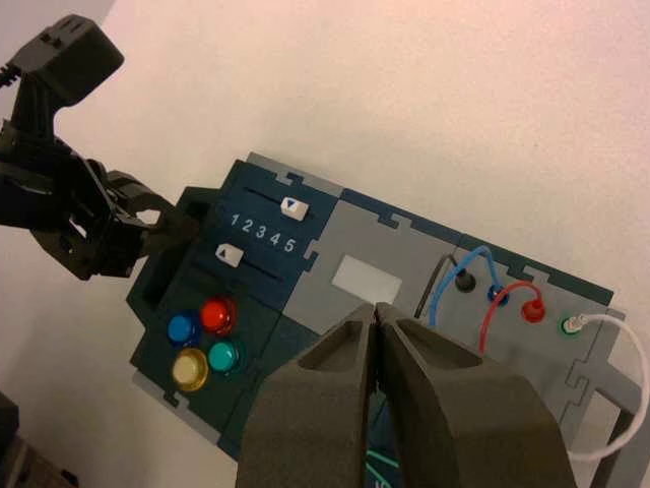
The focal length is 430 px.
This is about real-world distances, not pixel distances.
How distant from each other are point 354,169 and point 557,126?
0.19 m

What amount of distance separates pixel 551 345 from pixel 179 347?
27.4 centimetres

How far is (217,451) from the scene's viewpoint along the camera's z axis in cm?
41.2

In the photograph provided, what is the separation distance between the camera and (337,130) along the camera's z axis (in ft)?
1.52

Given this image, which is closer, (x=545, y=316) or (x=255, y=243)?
(x=545, y=316)

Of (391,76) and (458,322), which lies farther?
(391,76)

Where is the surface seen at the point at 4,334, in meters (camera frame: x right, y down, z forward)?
(-0.407, 0.116, 0.570)

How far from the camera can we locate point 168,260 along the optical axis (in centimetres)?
38.8

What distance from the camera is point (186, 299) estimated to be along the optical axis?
0.37 meters

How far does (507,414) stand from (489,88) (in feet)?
1.36

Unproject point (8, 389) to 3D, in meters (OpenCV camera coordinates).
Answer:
(-0.381, 0.177, 0.540)

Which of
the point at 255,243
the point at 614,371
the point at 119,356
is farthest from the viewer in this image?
the point at 119,356

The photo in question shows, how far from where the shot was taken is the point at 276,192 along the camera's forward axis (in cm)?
36.0

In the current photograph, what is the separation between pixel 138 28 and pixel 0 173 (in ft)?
1.54

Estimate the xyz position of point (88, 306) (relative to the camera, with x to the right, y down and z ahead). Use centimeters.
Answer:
(-28.0, 7.5, 52.8)

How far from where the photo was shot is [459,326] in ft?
0.91

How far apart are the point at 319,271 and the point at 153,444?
0.27 m

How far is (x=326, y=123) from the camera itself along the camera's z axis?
0.47 meters

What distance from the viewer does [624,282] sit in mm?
321

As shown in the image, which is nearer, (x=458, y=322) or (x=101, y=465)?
(x=458, y=322)

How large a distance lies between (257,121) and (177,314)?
0.837 feet

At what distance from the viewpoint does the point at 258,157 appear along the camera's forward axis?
14.91 inches

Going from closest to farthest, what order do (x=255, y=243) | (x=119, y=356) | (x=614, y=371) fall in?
(x=614, y=371) < (x=255, y=243) < (x=119, y=356)
